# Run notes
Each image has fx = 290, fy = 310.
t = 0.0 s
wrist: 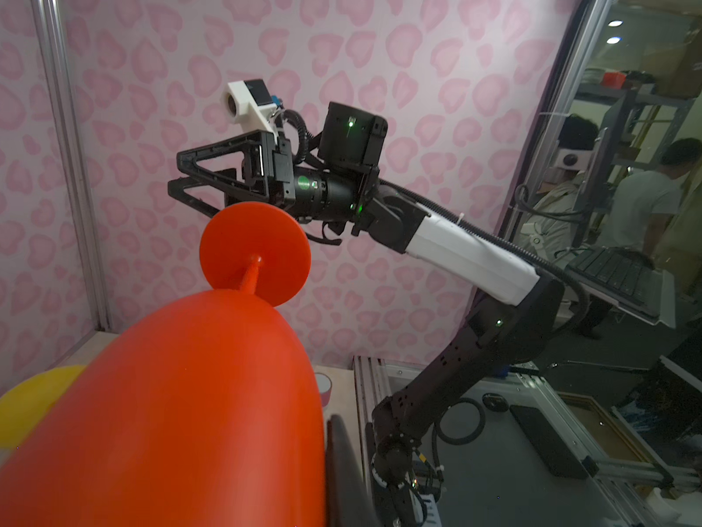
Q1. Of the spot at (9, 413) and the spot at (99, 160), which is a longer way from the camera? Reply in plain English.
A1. Comparing the spot at (9, 413) with the spot at (99, 160), the object at greater depth is the spot at (99, 160).

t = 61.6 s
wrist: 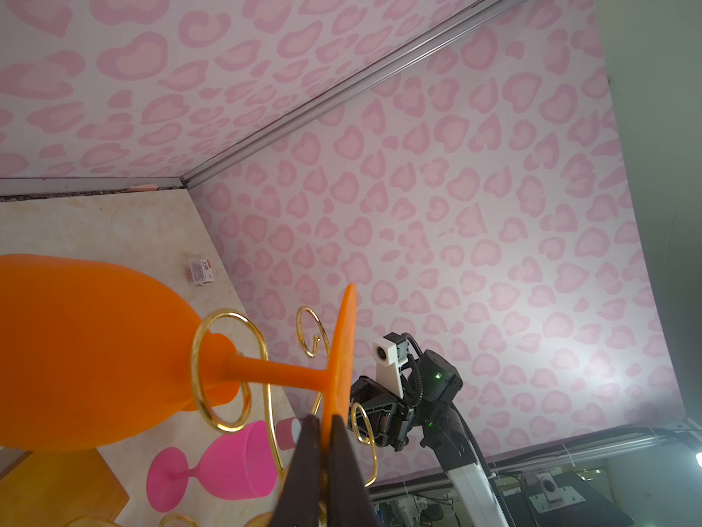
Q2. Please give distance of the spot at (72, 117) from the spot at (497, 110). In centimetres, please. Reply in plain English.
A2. Between the spot at (72, 117) and the spot at (497, 110), the distance is 75.2 centimeters.

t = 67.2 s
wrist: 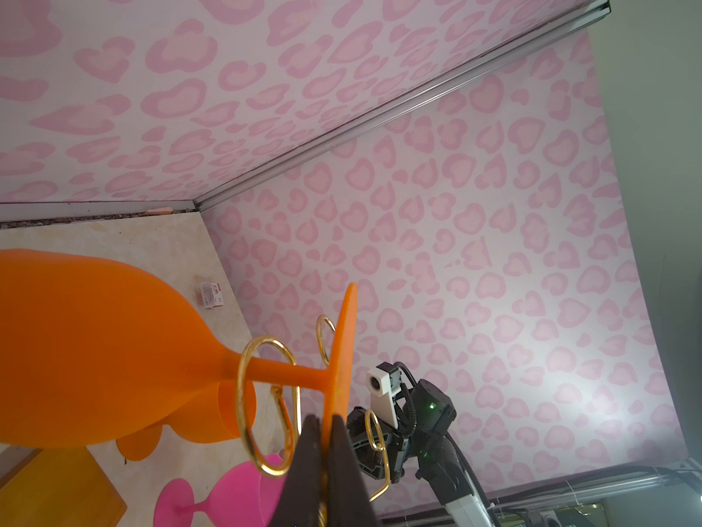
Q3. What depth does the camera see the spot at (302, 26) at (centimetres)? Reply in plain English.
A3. The estimated depth of the spot at (302, 26) from the camera is 30.0 centimeters.

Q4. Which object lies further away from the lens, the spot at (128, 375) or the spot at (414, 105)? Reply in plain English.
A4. Ranking the spot at (128, 375) and the spot at (414, 105) by depth, the farther comes out as the spot at (414, 105).

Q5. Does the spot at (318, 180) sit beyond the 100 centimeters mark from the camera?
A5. no

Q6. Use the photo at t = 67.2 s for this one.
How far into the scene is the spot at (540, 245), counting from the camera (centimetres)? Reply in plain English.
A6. The spot at (540, 245) sits 75.8 centimeters from the camera.

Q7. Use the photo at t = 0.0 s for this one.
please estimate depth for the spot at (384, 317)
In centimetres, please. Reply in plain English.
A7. The depth of the spot at (384, 317) is 83.7 centimeters.

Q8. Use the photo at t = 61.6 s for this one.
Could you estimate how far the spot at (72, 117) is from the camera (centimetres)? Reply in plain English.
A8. Judging by eye, the spot at (72, 117) is 31.2 centimeters from the camera.

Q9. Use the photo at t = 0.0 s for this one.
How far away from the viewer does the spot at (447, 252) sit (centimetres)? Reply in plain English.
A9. From the lens, the spot at (447, 252) is about 37.5 centimeters away.

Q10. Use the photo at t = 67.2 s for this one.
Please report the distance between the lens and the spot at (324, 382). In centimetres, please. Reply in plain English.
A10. The distance between the lens and the spot at (324, 382) is 9.9 centimeters.

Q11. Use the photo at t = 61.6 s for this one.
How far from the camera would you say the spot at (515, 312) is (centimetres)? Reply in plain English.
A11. The spot at (515, 312) appears at a camera distance of 79.9 centimeters.

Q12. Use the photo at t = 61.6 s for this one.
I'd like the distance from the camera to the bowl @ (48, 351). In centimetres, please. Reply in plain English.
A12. The depth at the bowl @ (48, 351) is 9.8 centimeters.

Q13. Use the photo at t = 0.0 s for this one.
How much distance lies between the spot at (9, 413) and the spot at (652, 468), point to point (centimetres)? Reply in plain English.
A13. The distance from the spot at (9, 413) to the spot at (652, 468) is 112.4 centimeters.

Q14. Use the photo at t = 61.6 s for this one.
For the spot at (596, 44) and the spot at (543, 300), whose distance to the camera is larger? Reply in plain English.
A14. Of the spot at (596, 44) and the spot at (543, 300), the camera is farther from the spot at (543, 300).

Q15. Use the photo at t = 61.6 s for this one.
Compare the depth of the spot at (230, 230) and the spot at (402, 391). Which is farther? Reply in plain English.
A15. Checking the spot at (230, 230) against the spot at (402, 391), the farther from the camera turns out to be the spot at (230, 230).

